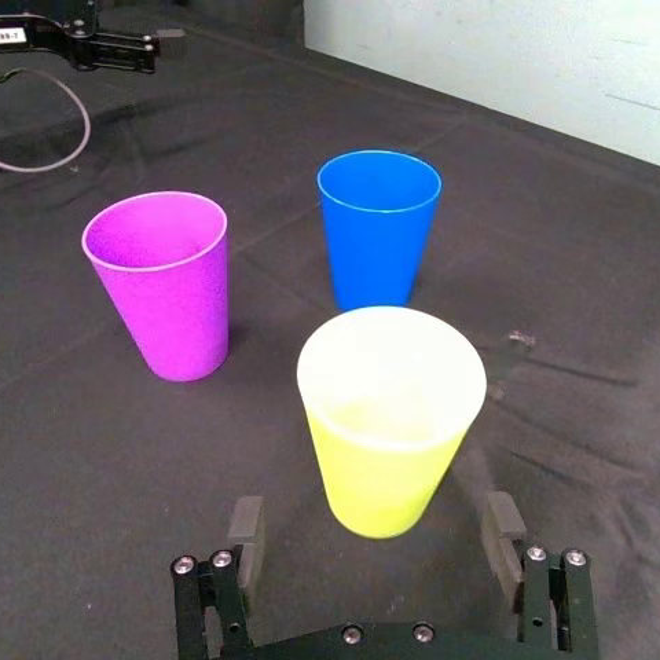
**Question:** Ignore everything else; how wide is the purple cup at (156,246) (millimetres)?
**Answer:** 54

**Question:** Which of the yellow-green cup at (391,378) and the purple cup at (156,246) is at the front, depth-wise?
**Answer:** yellow-green cup

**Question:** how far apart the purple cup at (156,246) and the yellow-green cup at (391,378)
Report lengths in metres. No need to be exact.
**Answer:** 0.14

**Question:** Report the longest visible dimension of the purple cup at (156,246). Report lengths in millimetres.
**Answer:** 92

